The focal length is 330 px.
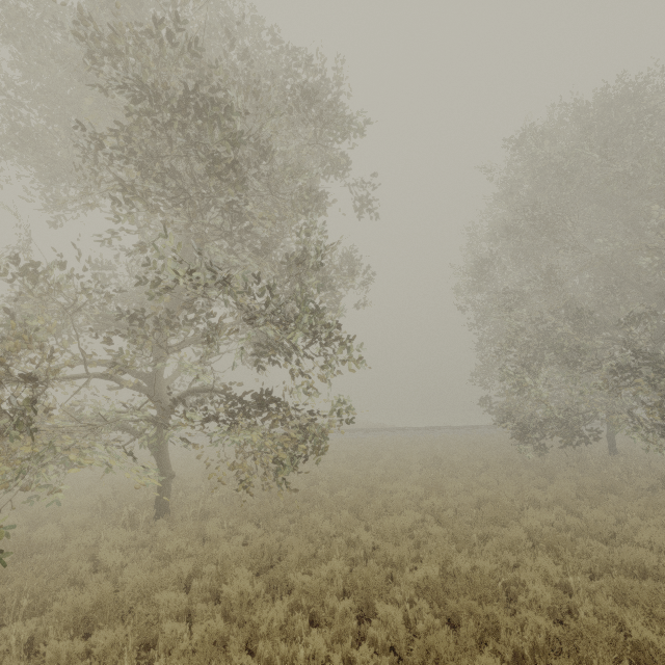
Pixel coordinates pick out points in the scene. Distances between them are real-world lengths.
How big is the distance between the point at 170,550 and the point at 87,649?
246 cm

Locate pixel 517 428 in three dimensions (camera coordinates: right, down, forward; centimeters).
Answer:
(791, 410, 1417)

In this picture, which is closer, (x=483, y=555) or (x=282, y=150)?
(x=483, y=555)

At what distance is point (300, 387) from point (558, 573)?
6.91 metres

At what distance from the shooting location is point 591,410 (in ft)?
45.3

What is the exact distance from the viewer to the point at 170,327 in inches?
304

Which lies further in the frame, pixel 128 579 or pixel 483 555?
pixel 483 555

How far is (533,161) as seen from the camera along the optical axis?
15164mm

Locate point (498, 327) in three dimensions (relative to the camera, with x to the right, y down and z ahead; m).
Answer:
(10.26, -0.29, 20.59)

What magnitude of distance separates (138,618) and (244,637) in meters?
1.75

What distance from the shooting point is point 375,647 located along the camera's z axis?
5.04 metres

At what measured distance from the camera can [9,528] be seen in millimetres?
4762

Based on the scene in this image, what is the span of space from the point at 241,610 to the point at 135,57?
9580 mm

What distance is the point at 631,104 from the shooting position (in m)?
11.6

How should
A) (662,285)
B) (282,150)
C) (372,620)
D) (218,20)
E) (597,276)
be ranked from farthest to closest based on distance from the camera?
(597,276)
(662,285)
(218,20)
(282,150)
(372,620)

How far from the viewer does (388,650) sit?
4.89 metres

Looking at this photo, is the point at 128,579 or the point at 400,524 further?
the point at 400,524

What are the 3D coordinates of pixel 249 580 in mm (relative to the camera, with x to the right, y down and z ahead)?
(-1539, 4617, 6195)

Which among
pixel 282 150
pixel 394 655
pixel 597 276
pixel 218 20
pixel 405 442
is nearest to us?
pixel 394 655

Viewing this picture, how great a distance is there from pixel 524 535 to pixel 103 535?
10362mm

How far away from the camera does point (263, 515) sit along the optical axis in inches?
391

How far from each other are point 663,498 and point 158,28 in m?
17.4

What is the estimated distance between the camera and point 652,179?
11.5 metres
